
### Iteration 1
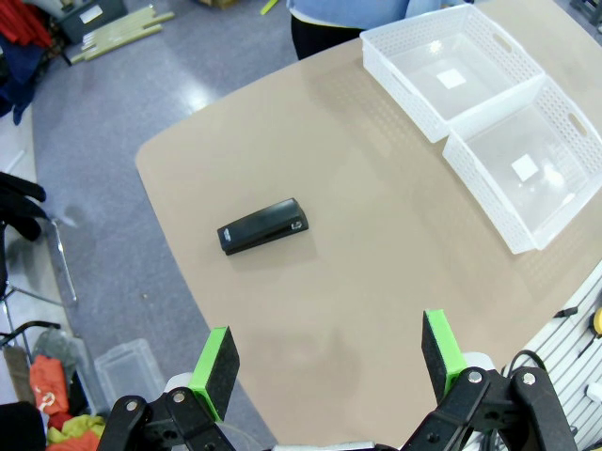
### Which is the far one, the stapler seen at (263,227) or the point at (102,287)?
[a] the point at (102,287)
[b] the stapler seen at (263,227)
a

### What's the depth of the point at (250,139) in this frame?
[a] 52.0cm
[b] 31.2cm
a


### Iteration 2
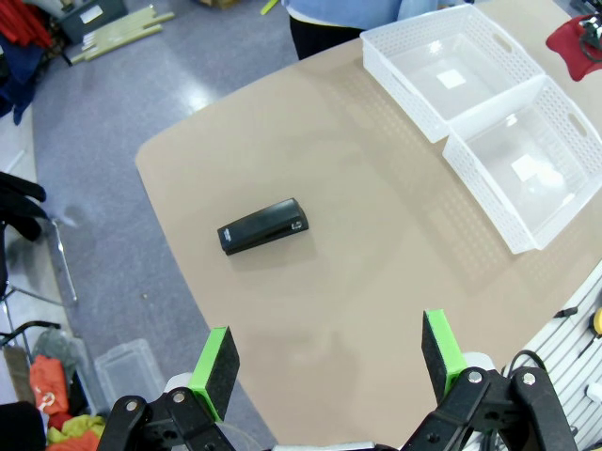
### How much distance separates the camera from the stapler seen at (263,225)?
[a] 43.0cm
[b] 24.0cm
a

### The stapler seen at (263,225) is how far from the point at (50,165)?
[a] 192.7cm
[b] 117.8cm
a


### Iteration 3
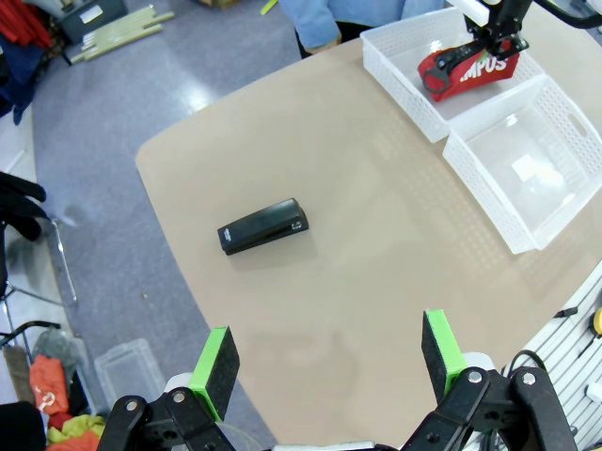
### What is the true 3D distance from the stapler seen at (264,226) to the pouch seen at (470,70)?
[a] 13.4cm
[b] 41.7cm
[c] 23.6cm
b

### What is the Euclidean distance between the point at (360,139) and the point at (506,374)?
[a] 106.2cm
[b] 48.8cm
b

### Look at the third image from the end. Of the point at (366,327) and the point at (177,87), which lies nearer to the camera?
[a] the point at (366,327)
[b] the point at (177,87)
a


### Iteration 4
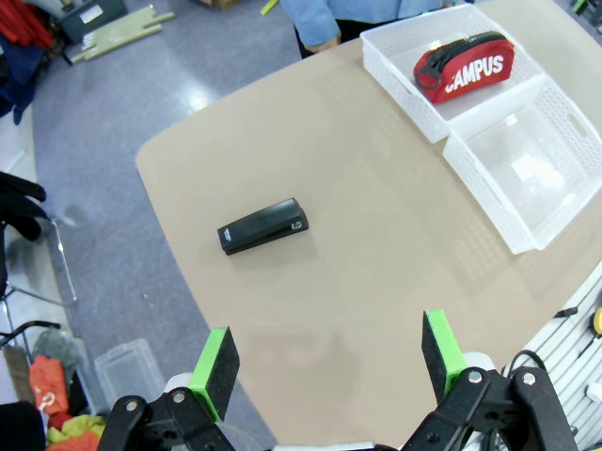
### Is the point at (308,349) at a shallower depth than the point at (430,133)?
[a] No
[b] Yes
b

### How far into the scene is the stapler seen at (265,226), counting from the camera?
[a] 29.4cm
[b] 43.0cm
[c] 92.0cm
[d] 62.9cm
b

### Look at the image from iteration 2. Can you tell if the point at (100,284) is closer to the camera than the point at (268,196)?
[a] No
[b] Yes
a

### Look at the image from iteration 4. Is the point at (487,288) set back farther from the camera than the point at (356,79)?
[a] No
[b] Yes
a


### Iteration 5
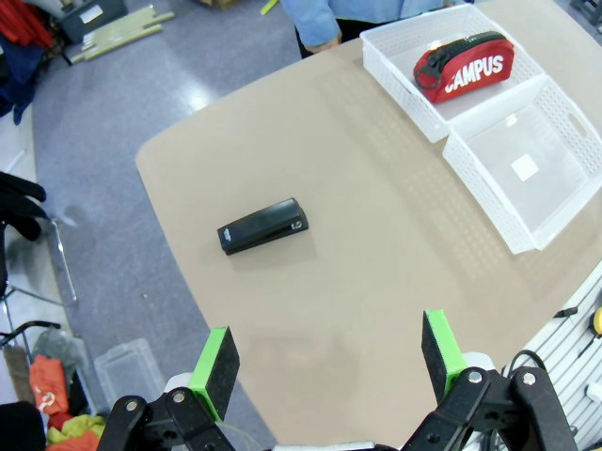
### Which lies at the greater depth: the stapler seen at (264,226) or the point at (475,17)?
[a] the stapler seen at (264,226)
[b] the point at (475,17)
b

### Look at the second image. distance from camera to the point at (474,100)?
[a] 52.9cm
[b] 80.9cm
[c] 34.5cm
a


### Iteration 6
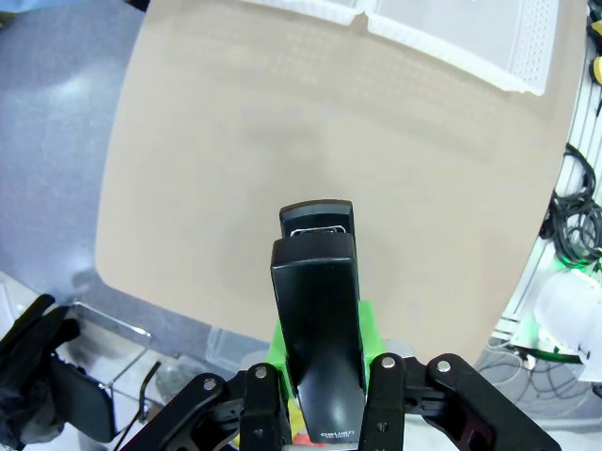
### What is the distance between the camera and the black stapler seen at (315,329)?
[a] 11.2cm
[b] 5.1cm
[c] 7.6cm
a

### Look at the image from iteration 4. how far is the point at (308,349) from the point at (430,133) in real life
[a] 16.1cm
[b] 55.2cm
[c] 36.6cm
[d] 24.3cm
c

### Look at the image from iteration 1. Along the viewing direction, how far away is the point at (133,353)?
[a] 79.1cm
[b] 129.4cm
b

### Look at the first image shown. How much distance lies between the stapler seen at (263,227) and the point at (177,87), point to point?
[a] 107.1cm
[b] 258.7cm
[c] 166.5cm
c

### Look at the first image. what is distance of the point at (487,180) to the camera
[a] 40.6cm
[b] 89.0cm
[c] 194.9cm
a

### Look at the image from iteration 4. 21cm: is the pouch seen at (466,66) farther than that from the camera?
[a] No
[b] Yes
b

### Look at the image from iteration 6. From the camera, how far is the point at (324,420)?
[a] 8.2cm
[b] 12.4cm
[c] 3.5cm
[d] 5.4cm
b

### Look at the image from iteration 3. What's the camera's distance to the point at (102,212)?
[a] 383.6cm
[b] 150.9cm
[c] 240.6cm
b

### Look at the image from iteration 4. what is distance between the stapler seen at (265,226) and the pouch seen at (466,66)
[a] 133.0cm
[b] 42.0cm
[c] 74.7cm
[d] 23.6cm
b

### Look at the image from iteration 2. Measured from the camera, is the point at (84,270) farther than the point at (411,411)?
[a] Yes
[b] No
a

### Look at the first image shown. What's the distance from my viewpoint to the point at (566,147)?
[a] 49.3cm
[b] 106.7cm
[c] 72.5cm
a

